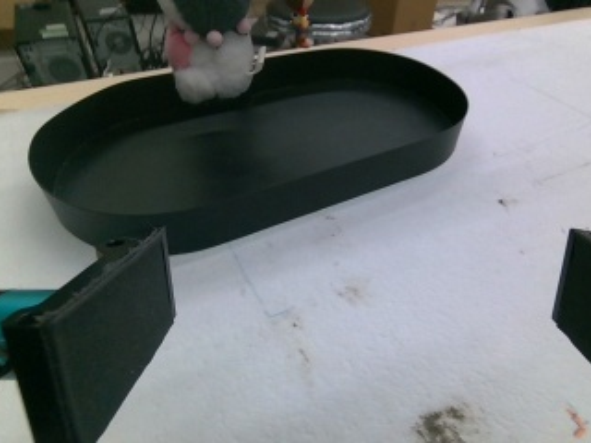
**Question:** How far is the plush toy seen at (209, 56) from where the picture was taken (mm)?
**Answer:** The camera sees the plush toy seen at (209, 56) at a depth of 261 mm.

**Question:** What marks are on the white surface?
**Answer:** It has scattered dark smudges and stains, along with some faint lines.

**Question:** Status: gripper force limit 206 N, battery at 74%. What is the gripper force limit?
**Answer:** 206 N

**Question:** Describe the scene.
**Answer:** A black oval tray sits on a white work surface, with a fluffy plush toy hanging above its far edge. Dark gripper fingers show at the left and right of the view. Behind the table is a cluttered area with dark electronic-looking equipment.

